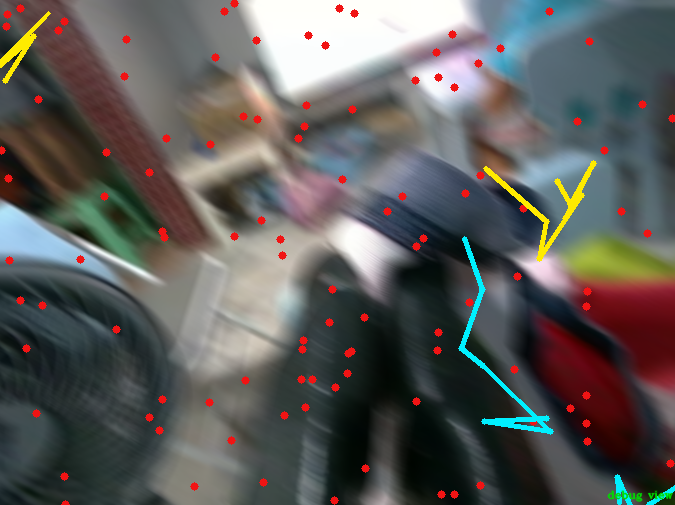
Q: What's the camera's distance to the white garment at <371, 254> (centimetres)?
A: 7.7
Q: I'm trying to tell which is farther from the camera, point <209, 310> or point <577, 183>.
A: point <209, 310>
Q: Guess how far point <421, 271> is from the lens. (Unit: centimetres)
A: 7.6
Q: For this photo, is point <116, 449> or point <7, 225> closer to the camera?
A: point <116, 449>
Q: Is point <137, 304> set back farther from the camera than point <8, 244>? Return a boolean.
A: false
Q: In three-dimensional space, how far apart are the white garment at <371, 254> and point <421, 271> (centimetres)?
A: 1.0
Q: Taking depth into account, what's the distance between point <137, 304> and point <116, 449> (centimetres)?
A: 12.9
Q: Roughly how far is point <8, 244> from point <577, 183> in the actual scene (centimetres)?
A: 100.1
